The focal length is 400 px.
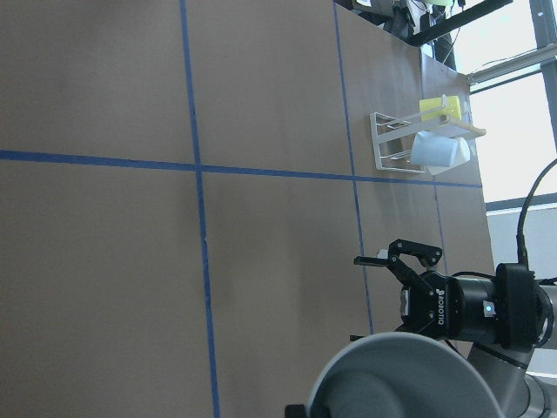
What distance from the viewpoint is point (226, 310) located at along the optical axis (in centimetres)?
57.7

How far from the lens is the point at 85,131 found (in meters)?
0.463

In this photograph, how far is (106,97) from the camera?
0.487 m

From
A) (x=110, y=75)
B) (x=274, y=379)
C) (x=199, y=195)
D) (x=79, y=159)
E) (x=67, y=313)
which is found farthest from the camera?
(x=274, y=379)

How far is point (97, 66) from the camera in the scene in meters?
0.483

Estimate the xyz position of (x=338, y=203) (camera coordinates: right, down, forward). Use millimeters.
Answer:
(121, -17, 830)

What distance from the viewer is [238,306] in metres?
0.595

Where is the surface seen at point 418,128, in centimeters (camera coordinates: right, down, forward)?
(30.1, -18.0, 87.6)

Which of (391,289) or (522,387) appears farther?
(391,289)

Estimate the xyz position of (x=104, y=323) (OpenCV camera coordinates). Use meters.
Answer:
(-0.194, 0.124, 0.447)

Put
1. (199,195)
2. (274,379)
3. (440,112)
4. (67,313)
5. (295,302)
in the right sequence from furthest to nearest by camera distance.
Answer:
(440,112) → (295,302) → (274,379) → (199,195) → (67,313)

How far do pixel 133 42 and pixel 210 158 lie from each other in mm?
181

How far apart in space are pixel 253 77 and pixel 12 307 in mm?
490

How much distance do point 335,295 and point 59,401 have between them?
499 mm

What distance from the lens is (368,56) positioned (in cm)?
102.6

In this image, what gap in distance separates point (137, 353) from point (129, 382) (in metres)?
0.032

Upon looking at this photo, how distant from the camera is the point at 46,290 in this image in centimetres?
41.0

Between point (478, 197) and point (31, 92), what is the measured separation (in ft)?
5.048

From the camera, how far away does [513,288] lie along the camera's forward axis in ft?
1.445

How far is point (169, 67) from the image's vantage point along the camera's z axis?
562 mm

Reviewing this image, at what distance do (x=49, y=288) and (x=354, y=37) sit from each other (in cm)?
86.9

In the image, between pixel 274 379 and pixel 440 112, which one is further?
pixel 440 112
